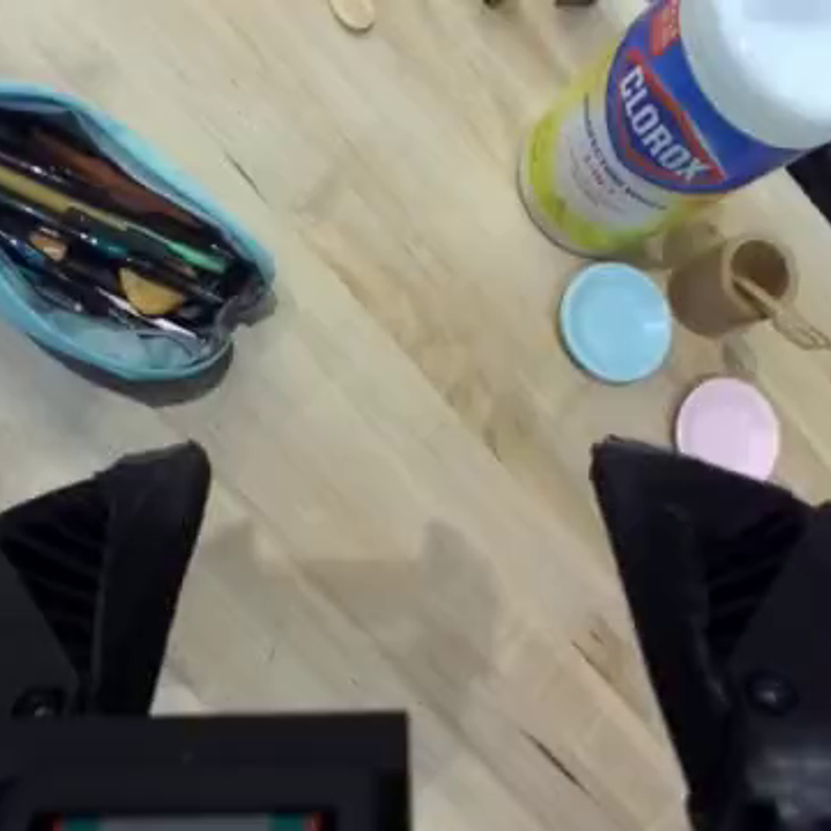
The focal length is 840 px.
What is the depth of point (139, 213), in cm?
45.9
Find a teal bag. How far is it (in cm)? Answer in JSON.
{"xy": [141, 356], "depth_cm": 41.6}
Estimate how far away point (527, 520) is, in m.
0.535
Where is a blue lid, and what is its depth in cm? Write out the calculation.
Location: (612, 308)
Edge pixels: (617, 264), (617, 382)
Span in the image = 382 - 264 = 118 px
True span ≈ 7.8 cm
Distance = focal length × true span / span in the image = 840 × 7.8 / 118 = 55.5 cm
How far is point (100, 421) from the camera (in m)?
0.476
